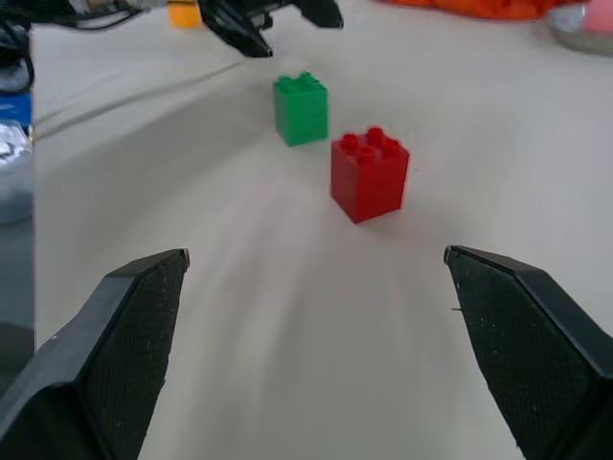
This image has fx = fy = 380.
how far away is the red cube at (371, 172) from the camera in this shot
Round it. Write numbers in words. seven inches
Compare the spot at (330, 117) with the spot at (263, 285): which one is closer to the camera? the spot at (263, 285)
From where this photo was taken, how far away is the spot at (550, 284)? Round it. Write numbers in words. three inches
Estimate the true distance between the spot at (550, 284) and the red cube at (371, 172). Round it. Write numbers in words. five inches
